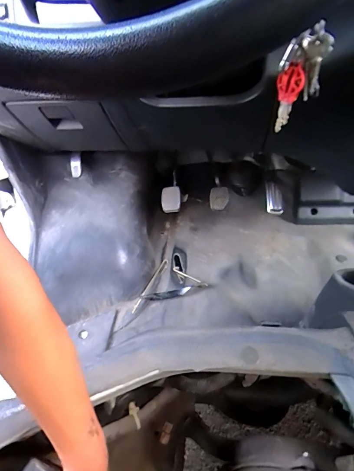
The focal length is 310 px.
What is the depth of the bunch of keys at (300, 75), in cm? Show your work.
Edge pixels: (316, 22), (284, 125)
Actual size ~ 11.9 cm
Size in pixels = sqrt((316 - 284)**2 + (125 - 22)**2) = 108 px
Depth = focal length * actual size / size in pixels = 310 * 11.9 / 108 = 34.2 cm
